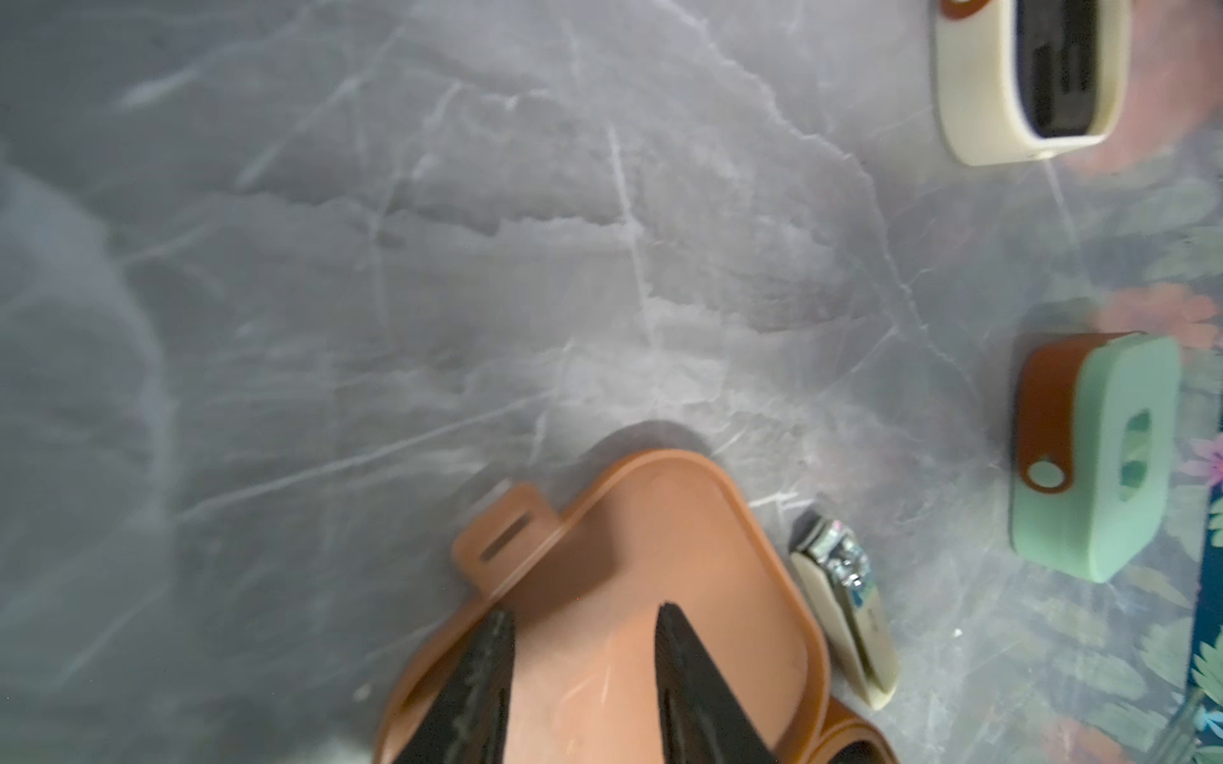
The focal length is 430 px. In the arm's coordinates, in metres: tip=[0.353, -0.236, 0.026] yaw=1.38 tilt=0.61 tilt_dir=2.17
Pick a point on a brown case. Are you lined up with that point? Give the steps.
Brown case: at (660, 537)
Going straight down, the gripper lands at: (572, 602)
Gap right in the picture ≈ 0.025 m
Gap up in the picture ≈ 0.011 m
Picture right, in the arm's axes = (cos(yaw), sin(yaw)) = (cos(1.38), sin(1.38)) = (0.190, 0.982)
Picture up, in the arm's axes = (-sin(yaw), cos(yaw)) = (-0.982, 0.190)
Move = gap right · picture right + gap up · picture up = 0.025 · (0.190, 0.982) + 0.011 · (-0.982, 0.190) = (-0.006, 0.027) m
New position = tip + move = (0.353, -0.236) + (-0.006, 0.027) = (0.347, -0.209) m
Length of the move = √((-0.006)² + 0.027²) = 0.028 m
Lined up (within 0.02 m)? 0.028 ≥ 0.02, so no
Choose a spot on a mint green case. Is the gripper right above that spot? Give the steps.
Mint green case: at (1085, 529)
Going straight down, the gripper lands at: (572, 602)
Gap right in the picture ≈ 0.247 m
Gap up in the picture ≈ -0.017 m (measured in the arm's xy plane; from this camera angle, the point appears above the landing spot)
Picture right, in the arm's axes = (cos(yaw), sin(yaw)) = (cos(1.38), sin(1.38)) = (0.190, 0.982)
Picture up, in the arm's axes = (-sin(yaw), cos(yaw)) = (-0.982, 0.190)
Move = gap right · picture right + gap up · picture up = 0.247 · (0.190, 0.982) + (-0.017) · (-0.982, 0.190) = (0.064, 0.239) m
New position = tip + move = (0.353, -0.236) + (0.064, 0.239) = (0.417, 0.003) m
Length of the move = √(0.064² + 0.239²) = 0.247 m
Lined up (within 0.02 m)? 0.247 ≥ 0.02, so no
